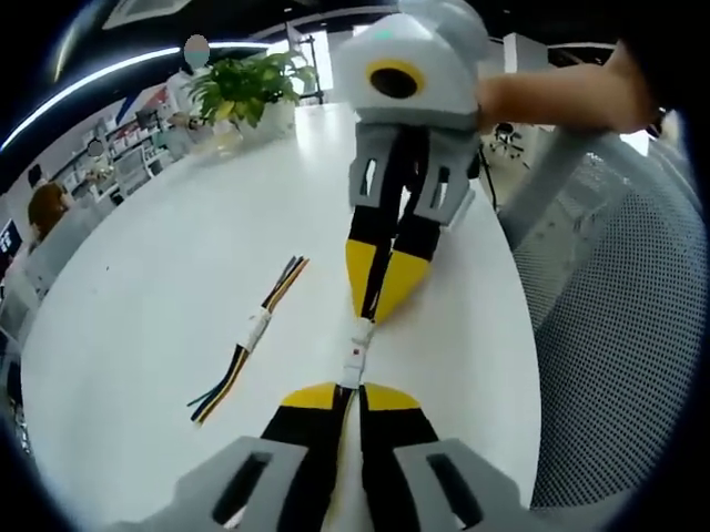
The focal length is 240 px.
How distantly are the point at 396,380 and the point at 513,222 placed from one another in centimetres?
22.7

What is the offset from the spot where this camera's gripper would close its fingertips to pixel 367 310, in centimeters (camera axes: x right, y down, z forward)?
(1.3, -2.7, 2.6)

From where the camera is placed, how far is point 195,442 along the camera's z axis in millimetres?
98

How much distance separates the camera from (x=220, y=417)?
4.48 inches

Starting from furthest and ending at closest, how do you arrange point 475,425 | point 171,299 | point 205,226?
point 205,226 → point 171,299 → point 475,425

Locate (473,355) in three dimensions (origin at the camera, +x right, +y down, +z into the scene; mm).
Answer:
(80, 53, 134)

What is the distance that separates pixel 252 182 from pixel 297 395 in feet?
1.250

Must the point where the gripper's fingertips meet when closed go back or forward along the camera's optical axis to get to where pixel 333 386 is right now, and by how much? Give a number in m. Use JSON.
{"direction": "back", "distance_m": 0.020}

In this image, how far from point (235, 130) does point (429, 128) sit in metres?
0.674

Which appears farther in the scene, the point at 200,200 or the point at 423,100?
the point at 200,200

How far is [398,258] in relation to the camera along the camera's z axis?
0.132 meters

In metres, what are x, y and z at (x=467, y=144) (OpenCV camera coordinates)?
(0.068, -0.077, 0.111)

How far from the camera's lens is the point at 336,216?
9.99 inches

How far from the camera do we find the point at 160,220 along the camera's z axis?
332 millimetres

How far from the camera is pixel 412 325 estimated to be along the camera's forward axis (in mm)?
155

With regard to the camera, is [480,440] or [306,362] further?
[306,362]

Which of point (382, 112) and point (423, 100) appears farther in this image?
point (382, 112)

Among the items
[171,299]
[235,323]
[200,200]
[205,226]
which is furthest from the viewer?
[200,200]

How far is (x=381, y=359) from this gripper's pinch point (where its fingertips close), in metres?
0.026

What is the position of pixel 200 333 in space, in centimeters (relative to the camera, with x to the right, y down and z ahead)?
(-12.5, 4.7, 16.0)

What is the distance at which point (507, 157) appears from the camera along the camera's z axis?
2.845 metres

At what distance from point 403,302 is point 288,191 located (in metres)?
0.241

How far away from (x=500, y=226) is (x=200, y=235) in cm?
38.3

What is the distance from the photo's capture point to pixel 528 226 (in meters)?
0.208

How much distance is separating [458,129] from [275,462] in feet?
0.562

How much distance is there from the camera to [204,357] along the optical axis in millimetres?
145

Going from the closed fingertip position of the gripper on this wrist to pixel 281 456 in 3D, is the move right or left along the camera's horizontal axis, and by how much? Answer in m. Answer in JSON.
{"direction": "left", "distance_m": 0.017}
